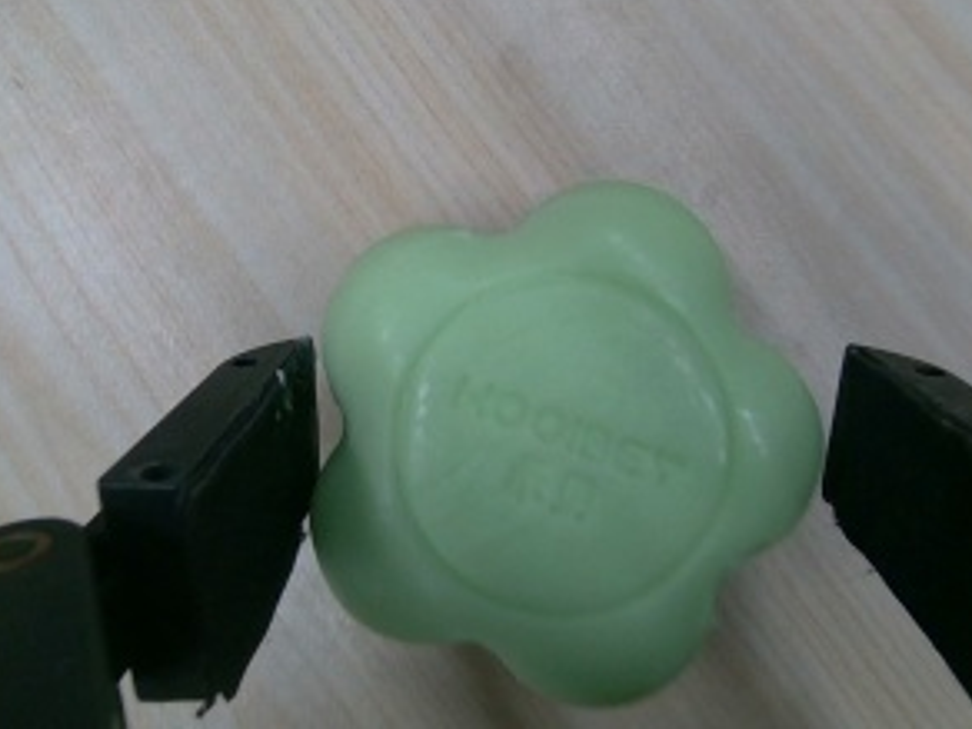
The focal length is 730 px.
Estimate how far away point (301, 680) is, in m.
0.115
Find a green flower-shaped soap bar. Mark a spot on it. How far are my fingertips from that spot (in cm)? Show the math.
Where the fingertips would meet: pixel (558, 371), depth: about 11.2 cm
Green flower-shaped soap bar: pixel (574, 464), depth: about 8.3 cm
Ahead = object depth - fingertip depth = 8.3 - 11.2 = -2.9 cm
Right of the fingertips: about -0.1 cm
Down from the fingertips: about 0.9 cm
Distance = sqrt(ahead^2 + right^2 + down^2) = sqrt((-2.9)^2 + (-0.1)^2 + 0.9^2) = 3.0 cm
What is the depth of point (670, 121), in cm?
11.9
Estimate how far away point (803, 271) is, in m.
0.119
